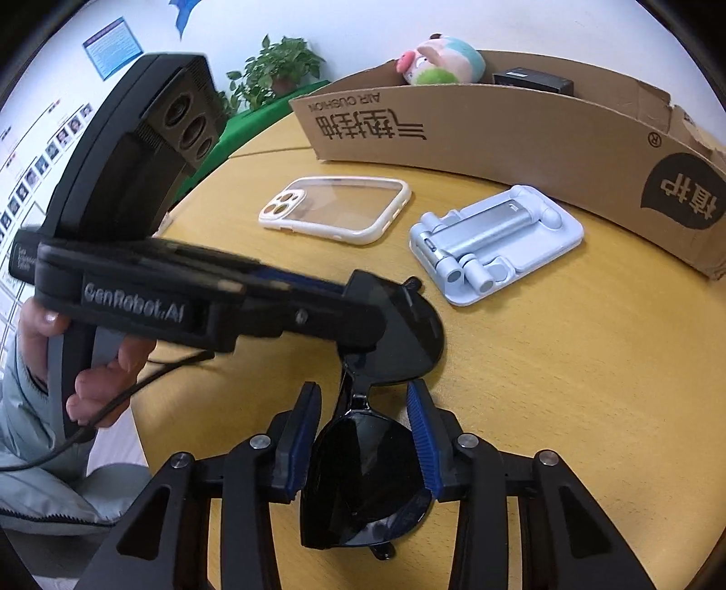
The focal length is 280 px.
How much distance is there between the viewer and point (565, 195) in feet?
0.49

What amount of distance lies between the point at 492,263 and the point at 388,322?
0.07 metres

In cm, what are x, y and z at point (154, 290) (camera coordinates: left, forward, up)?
(6.1, 6.4, 0.7)

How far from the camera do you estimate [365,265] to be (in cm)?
19.5

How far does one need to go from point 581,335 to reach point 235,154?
0.72 metres

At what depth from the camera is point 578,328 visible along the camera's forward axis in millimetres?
121

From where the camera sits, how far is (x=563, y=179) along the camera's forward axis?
140 millimetres

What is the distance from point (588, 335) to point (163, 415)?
12.54 inches

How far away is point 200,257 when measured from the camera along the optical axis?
13.4cm

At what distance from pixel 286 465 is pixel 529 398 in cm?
11.3

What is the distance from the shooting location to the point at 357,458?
0.11 meters

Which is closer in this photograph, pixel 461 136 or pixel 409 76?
pixel 461 136

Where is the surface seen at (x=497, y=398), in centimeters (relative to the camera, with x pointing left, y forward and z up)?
(-6.6, 12.1, -4.1)

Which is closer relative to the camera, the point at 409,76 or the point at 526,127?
the point at 526,127

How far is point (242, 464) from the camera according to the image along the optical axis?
0.214 ft

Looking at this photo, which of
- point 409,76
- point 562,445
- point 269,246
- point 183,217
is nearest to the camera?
point 562,445

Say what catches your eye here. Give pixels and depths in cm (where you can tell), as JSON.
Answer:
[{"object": "yellow worktop", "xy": [566, 386], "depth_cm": 11.0}, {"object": "plush pig", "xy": [435, 56]}]

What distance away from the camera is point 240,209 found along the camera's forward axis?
331mm
